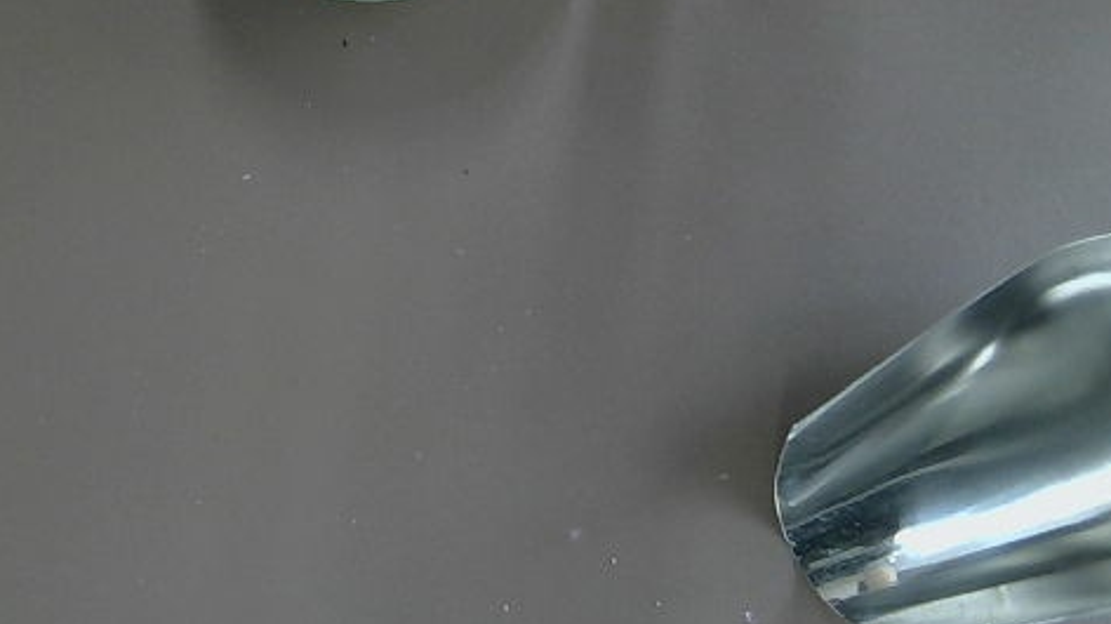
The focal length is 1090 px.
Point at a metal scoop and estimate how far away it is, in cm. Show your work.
Pixel: (1025, 450)
Opposite edges: (997, 285), (1064, 620)
Size in the image = √((1064 − 997)² + (620 − 285)²) = 342 px
Real size ≈ 9.6 cm
Depth = focal length × real size ÷ size in the image = 1090 × 9.6 ÷ 342 = 30.6 cm
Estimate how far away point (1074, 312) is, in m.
0.293
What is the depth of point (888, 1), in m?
0.357
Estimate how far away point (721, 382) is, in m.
0.348
